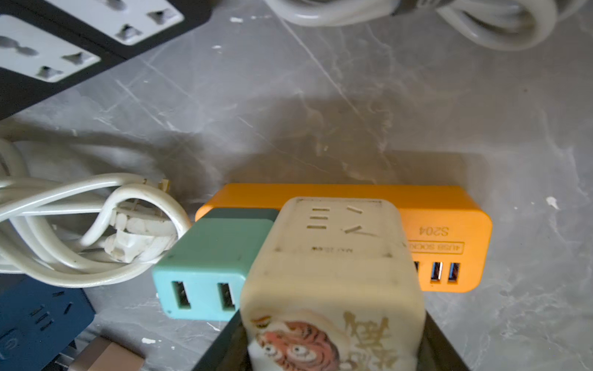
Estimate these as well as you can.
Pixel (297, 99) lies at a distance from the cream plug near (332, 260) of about 10 cm.
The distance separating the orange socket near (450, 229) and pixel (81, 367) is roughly 29 cm.
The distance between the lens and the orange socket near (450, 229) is 12 cm.
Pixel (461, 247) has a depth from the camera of 12 cm.
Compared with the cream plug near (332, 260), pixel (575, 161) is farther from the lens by 5 cm.
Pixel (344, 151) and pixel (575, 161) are 14 cm apart.
